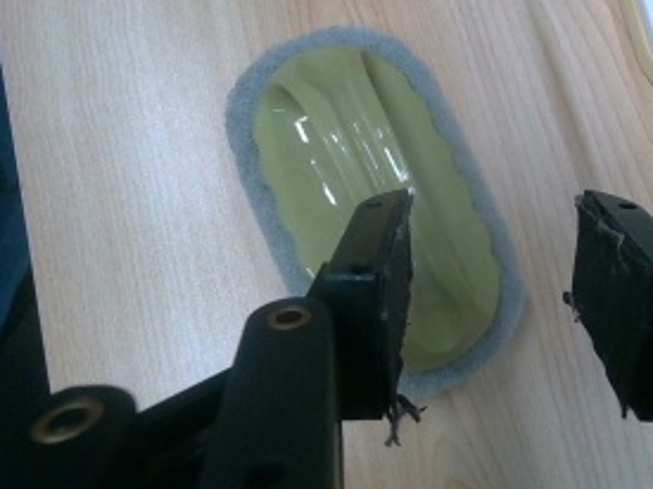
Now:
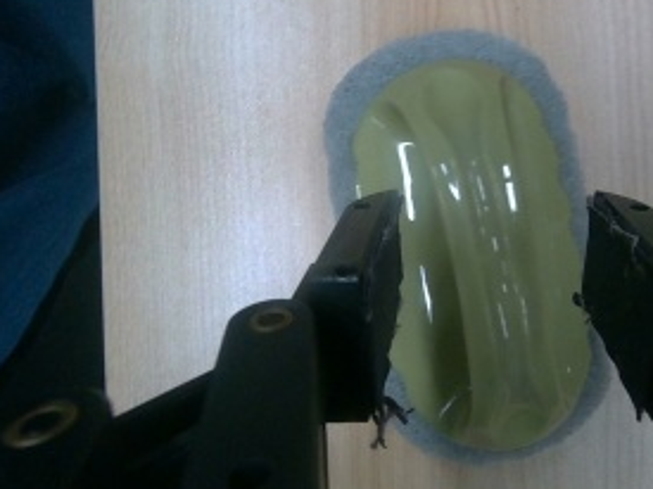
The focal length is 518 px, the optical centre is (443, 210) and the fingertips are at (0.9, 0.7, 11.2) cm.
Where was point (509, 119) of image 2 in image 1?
[378, 86]
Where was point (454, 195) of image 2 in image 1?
[347, 160]
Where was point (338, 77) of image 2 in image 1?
[231, 86]
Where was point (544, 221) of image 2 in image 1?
[433, 168]
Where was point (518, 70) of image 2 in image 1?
[381, 49]
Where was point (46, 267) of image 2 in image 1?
out of view
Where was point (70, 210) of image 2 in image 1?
[0, 285]
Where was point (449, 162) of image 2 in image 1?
[336, 129]
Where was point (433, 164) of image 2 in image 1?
[324, 134]
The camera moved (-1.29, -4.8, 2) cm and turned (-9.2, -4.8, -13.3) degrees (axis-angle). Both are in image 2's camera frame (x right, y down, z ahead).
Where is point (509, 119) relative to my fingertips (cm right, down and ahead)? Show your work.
Match in image 1: (378, 86)
Lens distortion: small
Without the rotation = (378, 86) rotated by (9.2, 4.8, 13.3) degrees = (461, -12)
Shift in y = -12 - 119 = -131 px
Pixels from centre = -12 - 210 = -222 px
Depth = (focal length · move down - pixels from centre · move ahead) / shift = (518 · (-4.8) - (-222) · 2) / (-131) = (-2486.4 - (-444)) / (-131) = -2042.4 / (-131) = 15.6 cm
Right of the camera = (x - centre x) · depth / focal length = (509 - 443) · 15.6 / 518 = 2.0 cm
Down from the camera = (y - centre y) · depth / focal length = (119 - 210) · 15.6 / 518 = -2.7 cm
From the fingertips = (right, down, depth) - fingertips = (2.0, -2.7, 15.6) - (0.9, 0.7, 11.2) = (1.1, -3.4, 4.4) cm
Would the fingertips close on that exact spot? no
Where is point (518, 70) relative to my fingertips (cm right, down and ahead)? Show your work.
Match in image 1: (381, 49)
Lens distortion: small
Without the rotation = (381, 49) rotated by (9.2, 4.8, 13.3) degrees = (473, -52)
Shift in y = -52 - 70 = -122 px
Pixels from centre = -52 - 210 = -262 px
Depth = (focal length · move down - pixels from centre · move ahead) / shift = (518 · (-4.8) - (-262) · 2) / (-122) = (-2486.4 - (-524)) / (-122) = -1962.4 / (-122) = 16.1 cm
Right of the camera = (x - centre x) · depth / focal length = (518 - 443) · 16.1 / 518 = 2.3 cm
Down from the camera = (y - centre y) · depth / focal length = (70 - 210) · 16.1 / 518 = -4.4 cm
From the fingertips = (right, down, depth) - fingertips = (2.3, -4.4, 16.1) - (0.9, 0.7, 11.2) = (1.4, -5.1, 4.9) cm
Would the fingertips close on that exact spot? no
